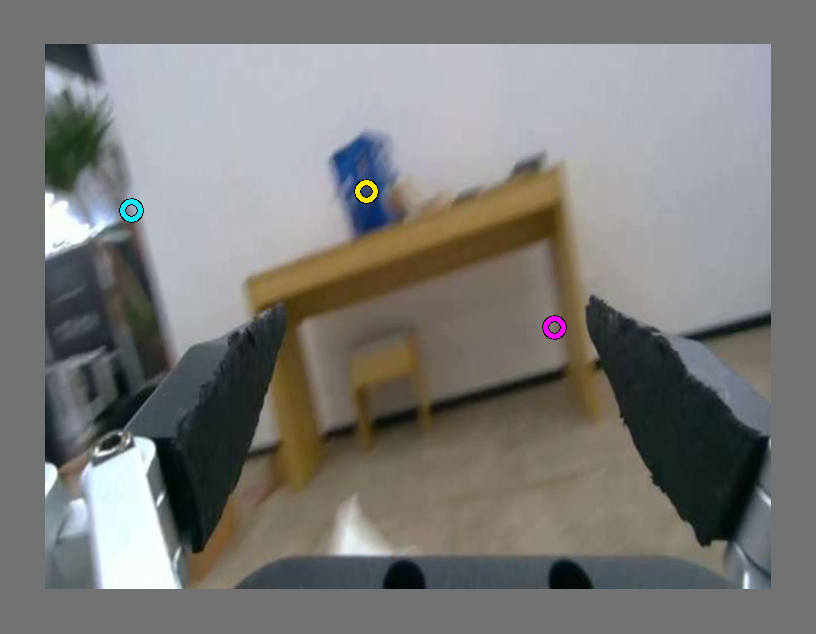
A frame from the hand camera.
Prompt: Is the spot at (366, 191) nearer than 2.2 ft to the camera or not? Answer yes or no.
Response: No

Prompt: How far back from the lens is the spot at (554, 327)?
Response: 5.8 ft

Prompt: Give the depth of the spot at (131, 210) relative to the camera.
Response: 6.9 ft

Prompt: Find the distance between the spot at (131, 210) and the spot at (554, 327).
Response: 7.8 ft

